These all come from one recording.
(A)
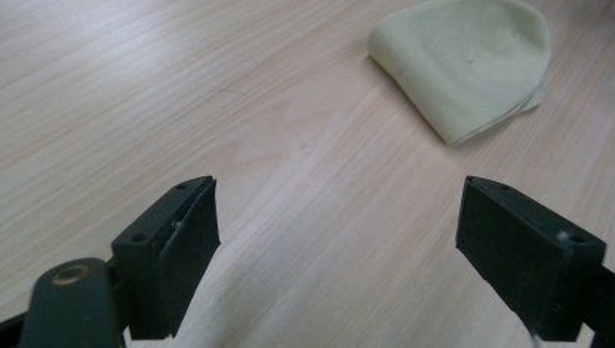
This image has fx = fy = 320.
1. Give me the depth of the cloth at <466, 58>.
Roughly 19.1cm.
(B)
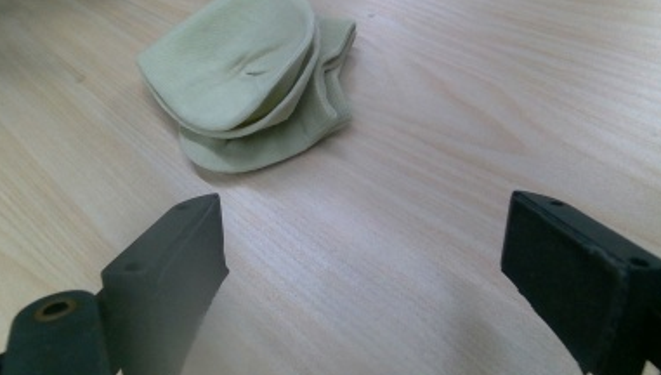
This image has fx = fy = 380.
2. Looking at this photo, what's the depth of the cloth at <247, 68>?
Close to 17.1cm.
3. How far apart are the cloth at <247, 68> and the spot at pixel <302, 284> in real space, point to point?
Just about 10.0cm.
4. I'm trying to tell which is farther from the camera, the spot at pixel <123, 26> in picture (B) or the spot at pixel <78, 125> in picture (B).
The spot at pixel <123, 26> in picture (B) is the farther one.
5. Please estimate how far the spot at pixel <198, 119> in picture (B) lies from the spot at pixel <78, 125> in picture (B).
About 7.6cm apart.
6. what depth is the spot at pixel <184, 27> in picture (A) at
20.0cm from the camera.
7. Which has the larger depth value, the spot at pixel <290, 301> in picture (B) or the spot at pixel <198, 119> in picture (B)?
The spot at pixel <198, 119> in picture (B) is further.
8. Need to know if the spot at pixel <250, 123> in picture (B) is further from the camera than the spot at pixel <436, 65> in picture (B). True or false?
False.
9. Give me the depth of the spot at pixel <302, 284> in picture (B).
It's roughly 13.0cm from the lens.
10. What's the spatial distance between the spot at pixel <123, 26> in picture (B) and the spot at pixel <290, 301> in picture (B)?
Just about 19.8cm.
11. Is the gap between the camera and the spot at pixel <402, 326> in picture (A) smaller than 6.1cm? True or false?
False.
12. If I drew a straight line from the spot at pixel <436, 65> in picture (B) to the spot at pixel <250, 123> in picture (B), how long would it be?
Roughly 9.8cm in a straight line.
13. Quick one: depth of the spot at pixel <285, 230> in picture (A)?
It's 14.5cm away.
